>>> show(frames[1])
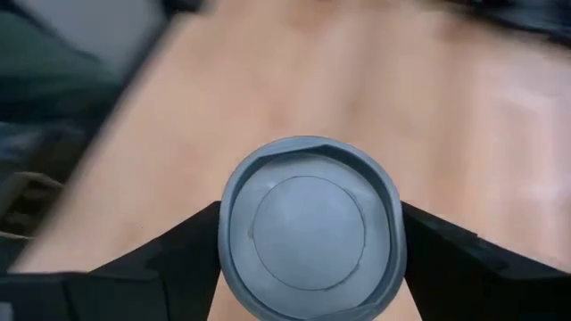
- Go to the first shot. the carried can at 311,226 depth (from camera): 9.7 cm.
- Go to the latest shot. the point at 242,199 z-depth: 9.9 cm.
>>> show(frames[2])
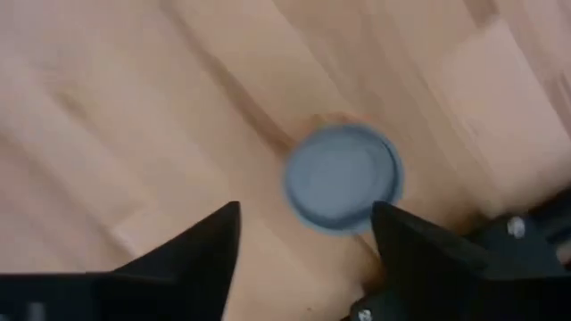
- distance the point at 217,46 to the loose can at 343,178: 10.8 cm.
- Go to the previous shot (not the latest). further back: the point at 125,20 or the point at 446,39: The point at 446,39.
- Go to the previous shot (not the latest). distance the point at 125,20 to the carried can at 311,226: 32.1 cm.
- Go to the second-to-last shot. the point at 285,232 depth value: 9.6 cm.
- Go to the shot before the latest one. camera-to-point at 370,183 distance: 10.2 cm.
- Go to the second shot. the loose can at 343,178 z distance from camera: 16.2 cm.
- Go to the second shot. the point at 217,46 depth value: 17.2 cm.
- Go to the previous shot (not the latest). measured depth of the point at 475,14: 39.6 cm.
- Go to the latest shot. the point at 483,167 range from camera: 19.0 cm.
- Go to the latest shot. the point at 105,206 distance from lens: 20.5 cm.
